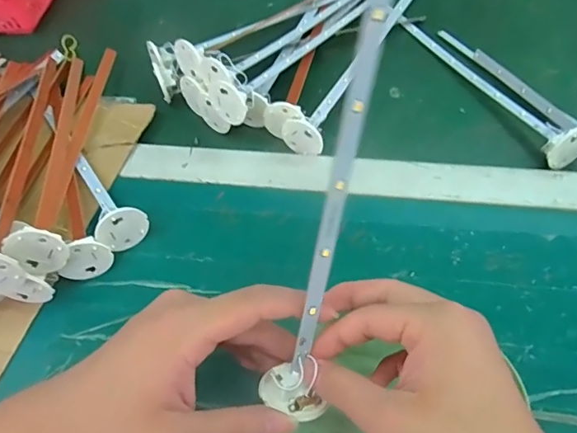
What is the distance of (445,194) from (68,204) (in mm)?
306

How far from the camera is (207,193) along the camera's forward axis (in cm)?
39.4

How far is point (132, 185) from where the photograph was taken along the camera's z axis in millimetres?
410

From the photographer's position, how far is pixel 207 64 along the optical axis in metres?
0.425

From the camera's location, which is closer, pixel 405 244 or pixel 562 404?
pixel 562 404

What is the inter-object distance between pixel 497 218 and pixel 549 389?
0.131 metres

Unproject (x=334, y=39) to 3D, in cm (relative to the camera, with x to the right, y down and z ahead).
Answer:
(4.9, -18.5, 49.7)

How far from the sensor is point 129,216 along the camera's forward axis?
0.354 meters

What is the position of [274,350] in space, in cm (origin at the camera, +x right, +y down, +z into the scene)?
(-0.8, 7.4, 25.1)

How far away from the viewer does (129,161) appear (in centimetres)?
42.7

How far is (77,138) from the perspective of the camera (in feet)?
1.405

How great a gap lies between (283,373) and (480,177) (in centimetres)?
23.9

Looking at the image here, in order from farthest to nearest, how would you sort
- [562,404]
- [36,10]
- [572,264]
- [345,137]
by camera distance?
[36,10] > [572,264] > [562,404] > [345,137]

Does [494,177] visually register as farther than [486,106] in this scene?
No

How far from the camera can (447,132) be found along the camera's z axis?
43.0 centimetres

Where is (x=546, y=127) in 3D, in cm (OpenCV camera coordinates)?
(21.9, -7.5, 38.5)

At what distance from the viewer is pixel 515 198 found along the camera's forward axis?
357mm

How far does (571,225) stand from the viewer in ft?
1.116

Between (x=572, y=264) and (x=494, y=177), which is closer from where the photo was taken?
(x=572, y=264)

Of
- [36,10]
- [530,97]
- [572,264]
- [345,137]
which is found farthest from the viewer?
[36,10]

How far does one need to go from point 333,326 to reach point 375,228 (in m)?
0.135

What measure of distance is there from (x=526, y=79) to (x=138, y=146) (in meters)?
0.378

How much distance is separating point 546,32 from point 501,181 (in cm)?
22.5
